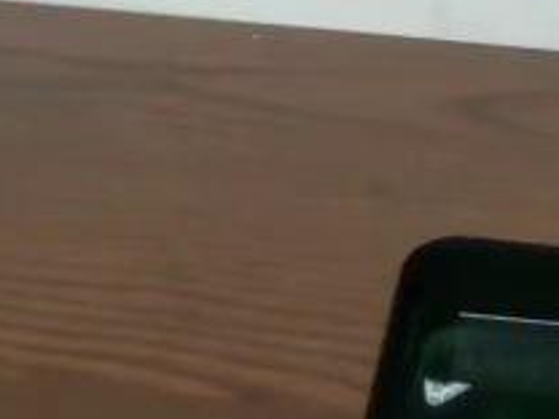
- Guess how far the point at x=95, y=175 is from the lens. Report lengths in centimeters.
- I'd say 47.6 cm.
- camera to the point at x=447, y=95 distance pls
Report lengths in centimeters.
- Its depth is about 53.4 cm.
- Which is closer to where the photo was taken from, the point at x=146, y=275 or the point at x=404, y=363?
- Pretty sure it's the point at x=404, y=363.
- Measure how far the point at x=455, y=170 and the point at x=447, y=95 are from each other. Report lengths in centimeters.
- Around 9.0 cm.
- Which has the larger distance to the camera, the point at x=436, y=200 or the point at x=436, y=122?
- The point at x=436, y=122, it's more distant.
